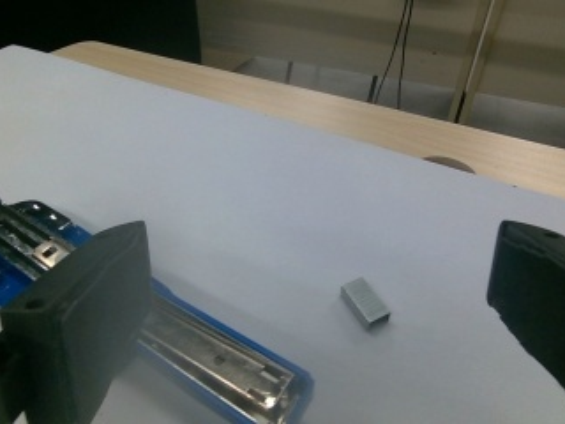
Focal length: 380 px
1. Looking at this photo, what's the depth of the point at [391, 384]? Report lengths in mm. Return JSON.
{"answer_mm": 160}
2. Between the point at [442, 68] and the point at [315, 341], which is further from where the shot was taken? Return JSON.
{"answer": "point at [442, 68]"}
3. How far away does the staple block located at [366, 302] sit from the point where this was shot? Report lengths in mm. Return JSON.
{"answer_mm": 182}
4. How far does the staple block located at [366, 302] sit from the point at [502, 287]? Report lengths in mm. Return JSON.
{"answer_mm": 98}
